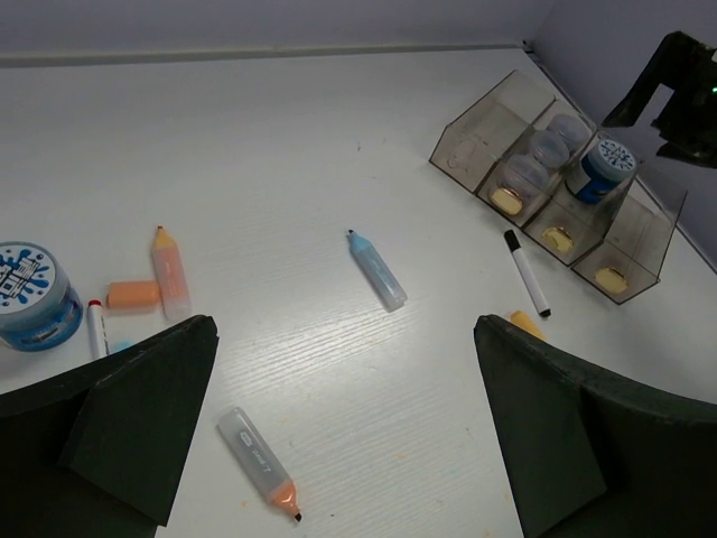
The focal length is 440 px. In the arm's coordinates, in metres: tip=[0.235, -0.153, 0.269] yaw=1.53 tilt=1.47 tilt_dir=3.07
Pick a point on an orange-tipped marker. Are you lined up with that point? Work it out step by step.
Orange-tipped marker: pixel (259, 463)
Spot straight below the gripper: (277, 458)
Offset right in the picture ≈ -0.014 m
Offset up in the picture ≈ -0.005 m
Picture right, in the arm's axes = (cos(yaw), sin(yaw)) = (cos(1.53), sin(1.53)) = (0.041, 0.999)
Picture up, in the arm's axes = (-sin(yaw), cos(yaw)) = (-0.999, 0.041)
Move = offset right · picture right + offset up · picture up = -0.014 · (0.041, 0.999) + (-0.005) · (-0.999, 0.041) = (0.004, -0.014) m
Goal = tip + move = (0.235, -0.153) + (0.004, -0.014) = (0.239, -0.167) m
Length of the move = √(0.004² + (-0.014)²) = 0.015 m
Lined up (within 0.02 m)? 0.015 < 0.02, so yes
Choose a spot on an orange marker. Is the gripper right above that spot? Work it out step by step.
Orange marker: pixel (170, 269)
Spot straight below the gripper: (277, 458)
Offset right in the picture ≈ -0.115 m
Offset up in the picture ≈ 0.158 m
Picture right, in the arm's axes = (cos(yaw), sin(yaw)) = (cos(1.53), sin(1.53)) = (0.041, 0.999)
Picture up, in the arm's axes = (-sin(yaw), cos(yaw)) = (-0.999, 0.041)
Move = offset right · picture right + offset up · picture up = -0.115 · (0.041, 0.999) + 0.158 · (-0.999, 0.041) = (-0.163, -0.108) m
Goal = tip + move = (0.235, -0.153) + (-0.163, -0.108) = (0.072, -0.261) m
Length of the move = √((-0.163)² + (-0.108)²) = 0.196 m
Lined up (within 0.02 m)? 0.196 ≥ 0.02, so no
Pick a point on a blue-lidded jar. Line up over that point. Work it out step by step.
Blue-lidded jar: pixel (33, 294)
Spot straight below the gripper: (277, 458)
Offset right in the picture ≈ -0.188 m
Offset up in the picture ≈ 0.089 m
Picture right, in the arm's axes = (cos(yaw), sin(yaw)) = (cos(1.53), sin(1.53)) = (0.041, 0.999)
Picture up, in the arm's axes = (-sin(yaw), cos(yaw)) = (-0.999, 0.041)
Move = offset right · picture right + offset up · picture up = -0.188 · (0.041, 0.999) + 0.089 · (-0.999, 0.041) = (-0.097, -0.184) m
Goal = tip + move = (0.235, -0.153) + (-0.097, -0.184) = (0.138, -0.337) m
Length of the move = √((-0.097)² + (-0.184)²) = 0.208 m
Lined up already (within 0.02 m)? 0.208 ≥ 0.02, so no
